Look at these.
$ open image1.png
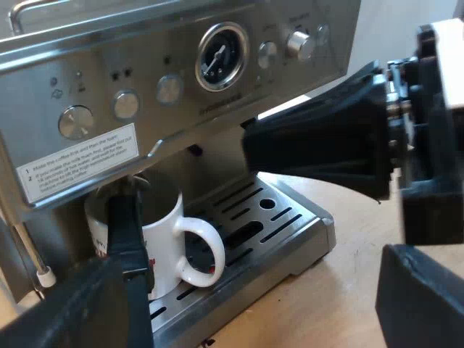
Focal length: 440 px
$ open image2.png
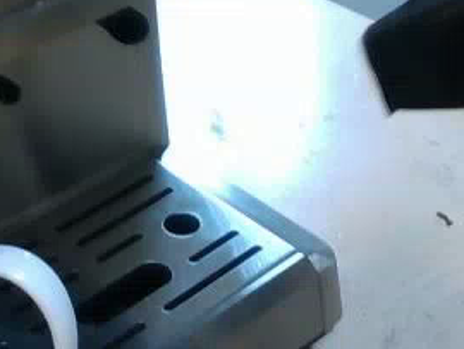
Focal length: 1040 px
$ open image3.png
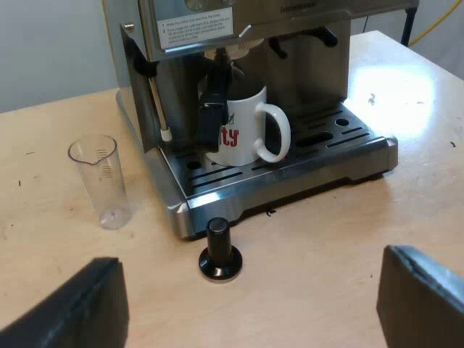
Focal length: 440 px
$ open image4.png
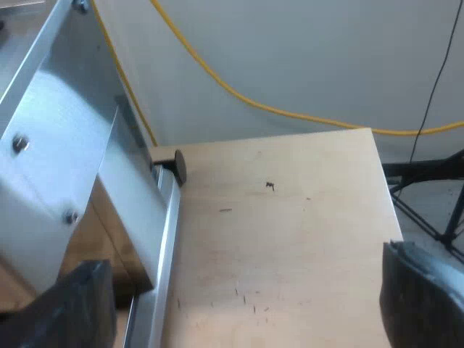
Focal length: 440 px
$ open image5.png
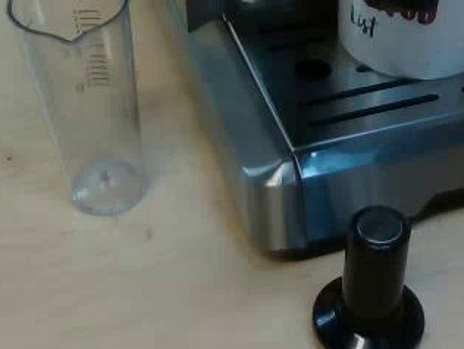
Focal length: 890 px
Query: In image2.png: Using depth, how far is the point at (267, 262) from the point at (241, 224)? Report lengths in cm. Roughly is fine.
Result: 3 centimeters
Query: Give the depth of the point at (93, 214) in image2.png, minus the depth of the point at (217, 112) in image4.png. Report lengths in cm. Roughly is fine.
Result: -62 centimeters
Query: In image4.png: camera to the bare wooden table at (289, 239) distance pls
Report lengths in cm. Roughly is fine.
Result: 57 centimeters
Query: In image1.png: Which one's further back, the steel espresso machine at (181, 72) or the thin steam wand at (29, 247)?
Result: the thin steam wand
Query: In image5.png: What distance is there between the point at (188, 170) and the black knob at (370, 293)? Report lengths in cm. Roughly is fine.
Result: 15 centimeters
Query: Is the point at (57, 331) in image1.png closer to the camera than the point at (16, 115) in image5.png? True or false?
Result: true
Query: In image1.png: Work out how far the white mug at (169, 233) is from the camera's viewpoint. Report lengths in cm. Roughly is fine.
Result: 37 centimeters
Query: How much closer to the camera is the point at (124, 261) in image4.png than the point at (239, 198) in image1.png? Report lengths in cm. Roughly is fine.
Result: 8 centimeters
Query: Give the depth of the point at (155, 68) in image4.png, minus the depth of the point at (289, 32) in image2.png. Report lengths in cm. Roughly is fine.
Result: 24 centimeters
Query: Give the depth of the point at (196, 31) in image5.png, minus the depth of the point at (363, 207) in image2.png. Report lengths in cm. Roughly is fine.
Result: -17 centimeters
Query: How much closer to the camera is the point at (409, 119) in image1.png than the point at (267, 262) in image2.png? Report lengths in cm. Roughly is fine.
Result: 33 centimeters
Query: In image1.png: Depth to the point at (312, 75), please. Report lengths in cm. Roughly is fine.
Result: 36 centimeters
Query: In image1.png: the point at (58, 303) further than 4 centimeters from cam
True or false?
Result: true
